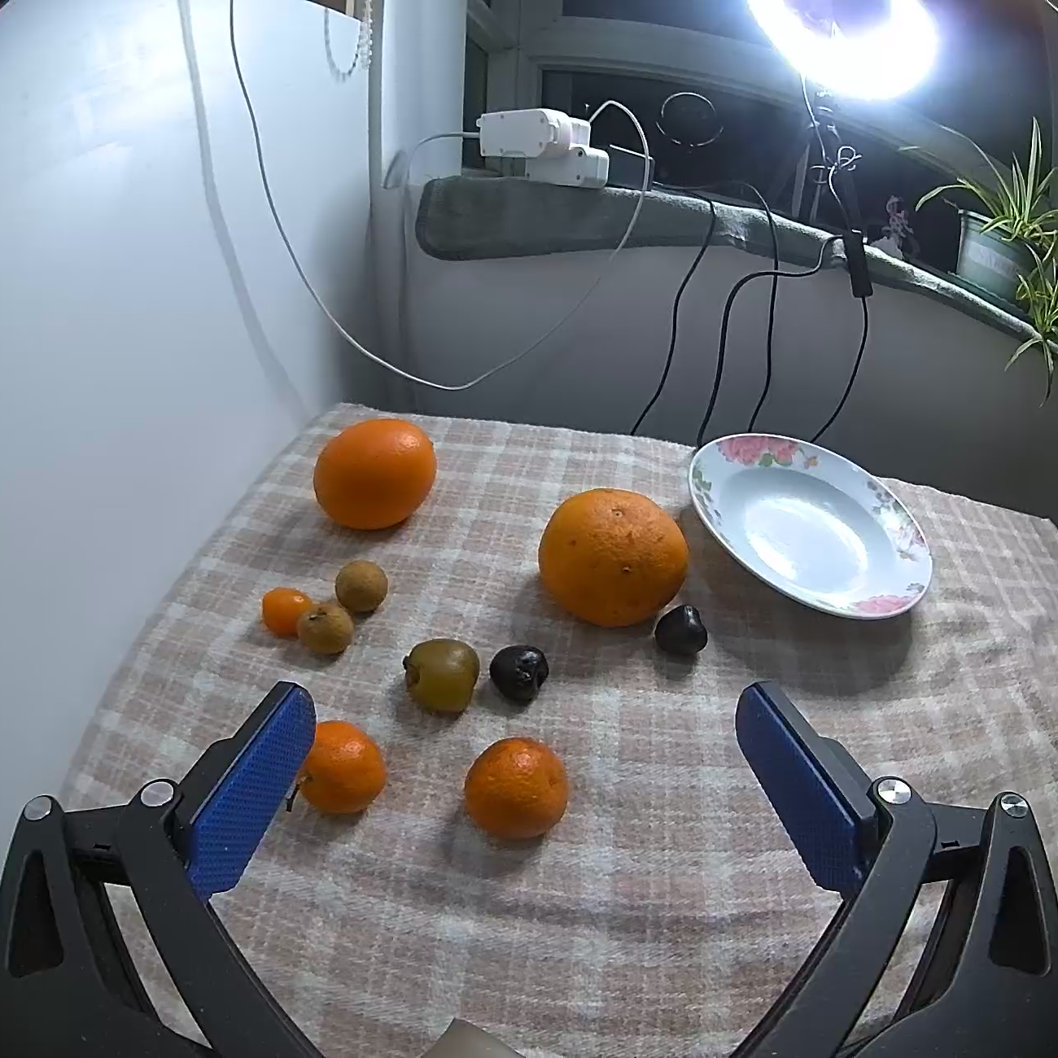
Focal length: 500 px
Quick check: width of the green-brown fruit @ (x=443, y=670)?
Approx. 3.1cm

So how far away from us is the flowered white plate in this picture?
Approx. 31.5cm

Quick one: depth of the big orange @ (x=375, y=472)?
Approx. 27.0cm

